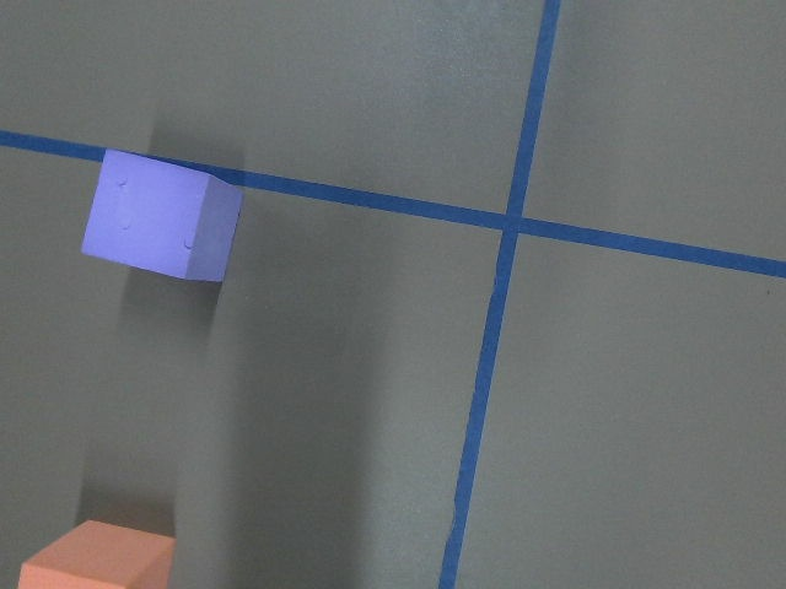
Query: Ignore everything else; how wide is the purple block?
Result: Approximately 8.0 centimeters
